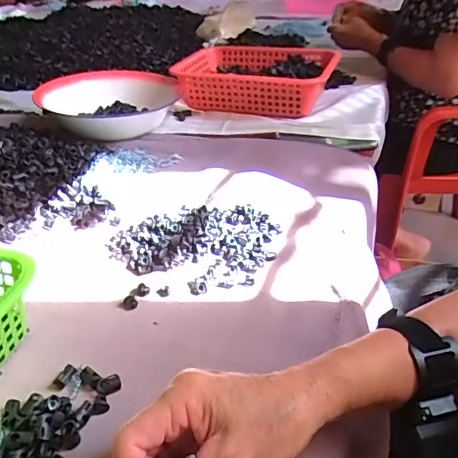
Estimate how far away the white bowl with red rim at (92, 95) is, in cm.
85.9
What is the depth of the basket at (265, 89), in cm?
95.0
